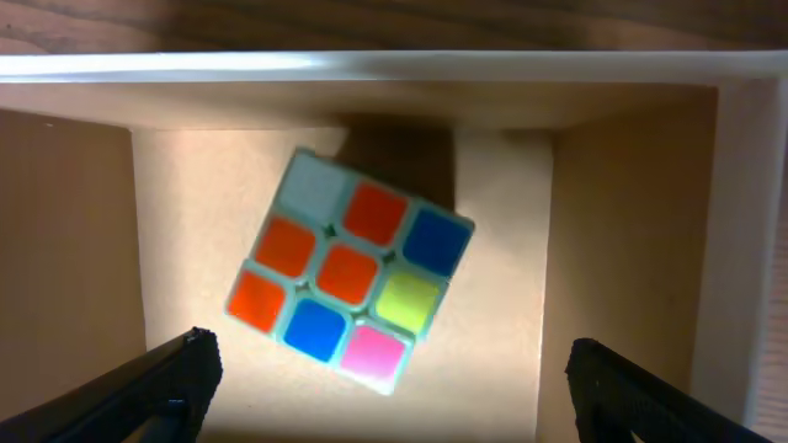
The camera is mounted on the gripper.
**Question:** As seen in the photo, which lies farther from the camera: the colourful puzzle cube or the container?
**Answer:** the colourful puzzle cube

**Question:** Quick check: width of the colourful puzzle cube?
**Answer:** around 2.2 inches

